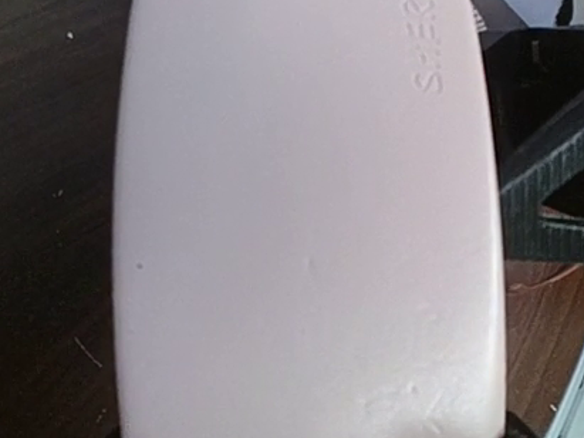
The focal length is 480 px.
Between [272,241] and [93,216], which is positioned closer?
[272,241]

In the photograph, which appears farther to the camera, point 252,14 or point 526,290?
point 526,290

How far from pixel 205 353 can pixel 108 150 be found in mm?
207

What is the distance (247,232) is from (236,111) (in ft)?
0.066

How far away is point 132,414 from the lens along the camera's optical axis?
0.236 ft

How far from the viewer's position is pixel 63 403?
192 millimetres

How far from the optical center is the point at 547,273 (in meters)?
0.346

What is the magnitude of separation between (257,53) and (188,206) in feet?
0.095

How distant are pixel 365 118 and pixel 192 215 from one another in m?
0.033

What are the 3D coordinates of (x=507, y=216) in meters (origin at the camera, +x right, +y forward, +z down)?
(0.045, 0.093, 0.000)

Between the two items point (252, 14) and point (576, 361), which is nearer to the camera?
point (252, 14)

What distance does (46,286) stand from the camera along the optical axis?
210mm

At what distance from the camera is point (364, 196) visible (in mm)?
78

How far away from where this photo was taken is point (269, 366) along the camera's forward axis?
74 millimetres

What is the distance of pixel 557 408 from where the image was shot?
0.965 ft

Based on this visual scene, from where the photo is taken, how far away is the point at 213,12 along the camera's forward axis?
80 mm

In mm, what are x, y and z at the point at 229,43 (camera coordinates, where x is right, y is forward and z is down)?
(-11, 79, -30)
